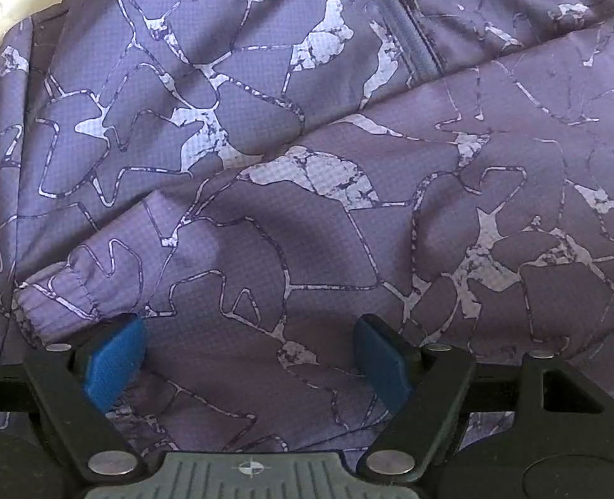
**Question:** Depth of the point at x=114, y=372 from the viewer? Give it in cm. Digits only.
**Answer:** 10.5

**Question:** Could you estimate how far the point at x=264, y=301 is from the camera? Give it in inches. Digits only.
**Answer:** 5.5

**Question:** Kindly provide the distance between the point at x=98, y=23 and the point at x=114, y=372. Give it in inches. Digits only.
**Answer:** 4.9

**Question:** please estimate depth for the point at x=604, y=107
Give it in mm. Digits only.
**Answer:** 180

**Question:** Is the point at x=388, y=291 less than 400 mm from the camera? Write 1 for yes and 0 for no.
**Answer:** 1

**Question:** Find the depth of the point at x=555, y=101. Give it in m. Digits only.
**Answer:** 0.178

